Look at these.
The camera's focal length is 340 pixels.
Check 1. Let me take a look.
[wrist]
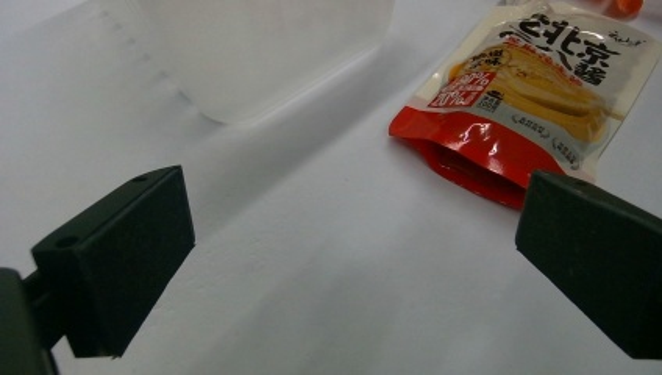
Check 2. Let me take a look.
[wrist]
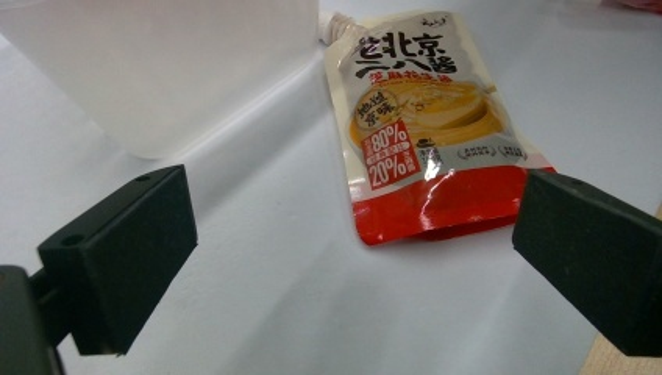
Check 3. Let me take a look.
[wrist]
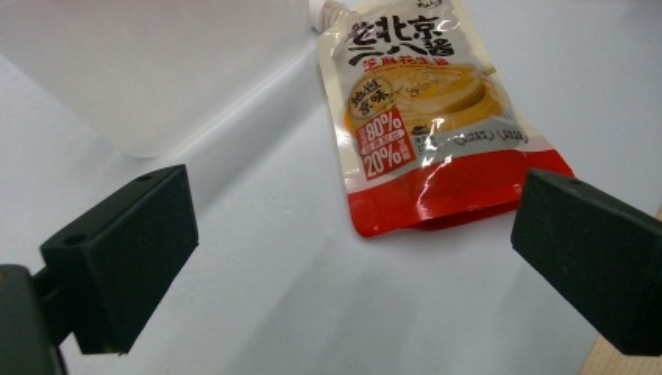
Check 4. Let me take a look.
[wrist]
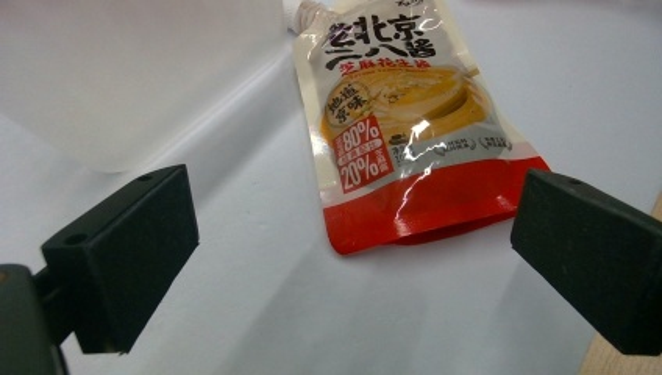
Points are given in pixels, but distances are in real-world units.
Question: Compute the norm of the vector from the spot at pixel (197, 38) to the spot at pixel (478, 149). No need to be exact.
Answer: 13 centimetres

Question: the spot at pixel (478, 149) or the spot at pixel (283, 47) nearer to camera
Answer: The spot at pixel (478, 149)

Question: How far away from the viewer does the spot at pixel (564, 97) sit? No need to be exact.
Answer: 16 centimetres

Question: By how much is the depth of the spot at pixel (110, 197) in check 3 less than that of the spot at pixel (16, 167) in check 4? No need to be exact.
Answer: 11 centimetres

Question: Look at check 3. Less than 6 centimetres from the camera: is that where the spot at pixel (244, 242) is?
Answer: No

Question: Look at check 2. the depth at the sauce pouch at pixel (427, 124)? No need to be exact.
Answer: 16 centimetres

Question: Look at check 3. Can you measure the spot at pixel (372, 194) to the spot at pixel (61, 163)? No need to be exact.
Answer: 18 centimetres

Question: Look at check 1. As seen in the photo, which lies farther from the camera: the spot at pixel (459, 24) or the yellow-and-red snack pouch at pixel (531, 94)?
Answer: The spot at pixel (459, 24)

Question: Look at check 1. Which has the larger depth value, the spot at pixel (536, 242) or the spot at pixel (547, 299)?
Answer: The spot at pixel (547, 299)

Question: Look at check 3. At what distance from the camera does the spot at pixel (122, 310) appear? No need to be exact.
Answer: 6 centimetres

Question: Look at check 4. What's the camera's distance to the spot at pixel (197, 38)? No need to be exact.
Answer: 15 centimetres

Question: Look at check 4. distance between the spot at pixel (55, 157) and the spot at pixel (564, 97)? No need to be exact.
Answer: 27 centimetres

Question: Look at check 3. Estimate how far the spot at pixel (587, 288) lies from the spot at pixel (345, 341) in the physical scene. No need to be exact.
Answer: 8 centimetres

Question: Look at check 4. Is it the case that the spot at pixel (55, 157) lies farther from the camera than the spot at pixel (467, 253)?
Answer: Yes

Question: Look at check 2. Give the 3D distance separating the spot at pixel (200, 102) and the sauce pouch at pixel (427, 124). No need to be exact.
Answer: 11 centimetres

